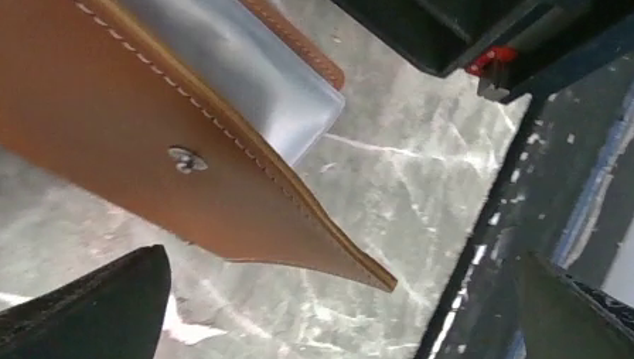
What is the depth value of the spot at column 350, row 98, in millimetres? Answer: 223
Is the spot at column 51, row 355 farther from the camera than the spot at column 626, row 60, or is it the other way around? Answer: spot at column 626, row 60
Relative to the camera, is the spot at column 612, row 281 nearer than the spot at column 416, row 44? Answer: no
